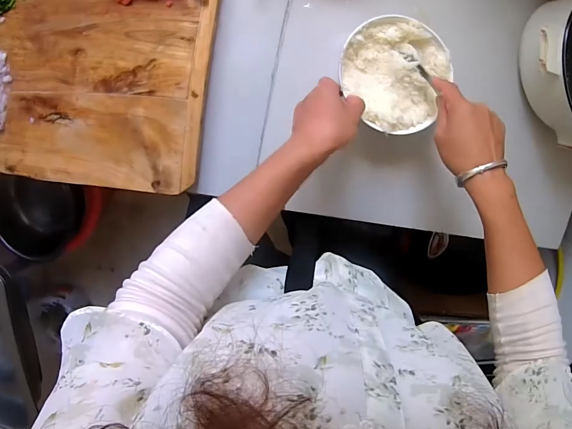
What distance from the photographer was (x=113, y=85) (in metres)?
0.447

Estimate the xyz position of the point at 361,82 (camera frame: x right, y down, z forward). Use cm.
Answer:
(9.1, -16.1, 44.1)

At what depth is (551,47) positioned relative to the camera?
1.240 feet

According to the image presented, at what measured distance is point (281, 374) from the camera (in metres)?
0.211

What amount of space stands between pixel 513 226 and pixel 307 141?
0.722 ft

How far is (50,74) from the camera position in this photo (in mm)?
432

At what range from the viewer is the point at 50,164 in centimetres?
47.5

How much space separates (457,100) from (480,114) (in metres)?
0.029

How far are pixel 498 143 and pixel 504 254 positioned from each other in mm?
117

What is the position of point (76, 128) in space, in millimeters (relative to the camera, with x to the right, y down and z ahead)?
(-289, -117, 463)

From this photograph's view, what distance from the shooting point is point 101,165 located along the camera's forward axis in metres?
0.480

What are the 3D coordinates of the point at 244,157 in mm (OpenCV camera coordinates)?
(-58, -79, 531)

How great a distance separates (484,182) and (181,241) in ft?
0.964

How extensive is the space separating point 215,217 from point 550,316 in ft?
1.126

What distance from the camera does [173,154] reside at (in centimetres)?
48.4

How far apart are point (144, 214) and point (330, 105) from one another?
106.0 cm

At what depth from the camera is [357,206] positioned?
548mm

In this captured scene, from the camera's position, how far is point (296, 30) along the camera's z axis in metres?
0.470
